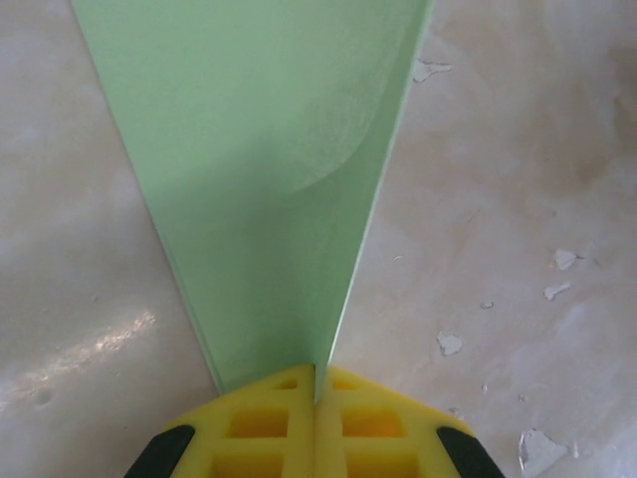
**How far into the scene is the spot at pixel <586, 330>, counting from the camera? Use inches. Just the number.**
4.7

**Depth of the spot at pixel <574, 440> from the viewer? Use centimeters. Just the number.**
11.4

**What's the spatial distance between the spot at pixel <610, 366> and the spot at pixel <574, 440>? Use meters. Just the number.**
0.026

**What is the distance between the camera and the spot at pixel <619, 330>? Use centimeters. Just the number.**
12.2

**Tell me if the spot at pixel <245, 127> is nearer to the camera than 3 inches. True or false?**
False

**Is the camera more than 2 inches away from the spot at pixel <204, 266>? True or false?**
True

